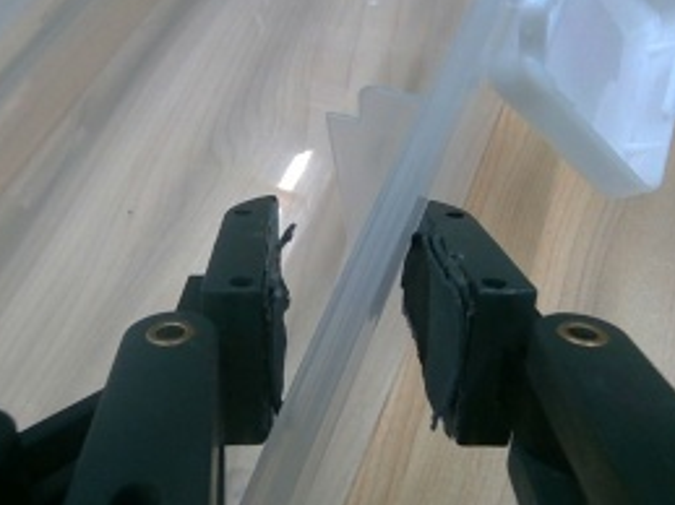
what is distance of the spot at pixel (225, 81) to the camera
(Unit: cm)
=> 24.2 cm
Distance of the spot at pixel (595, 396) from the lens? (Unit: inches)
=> 2.6 in
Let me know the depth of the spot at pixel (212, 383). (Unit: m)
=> 0.066 m
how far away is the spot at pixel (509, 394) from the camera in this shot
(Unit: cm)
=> 8.4 cm
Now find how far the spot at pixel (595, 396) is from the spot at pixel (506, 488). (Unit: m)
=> 0.102 m
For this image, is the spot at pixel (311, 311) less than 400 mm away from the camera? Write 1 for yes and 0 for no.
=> 1
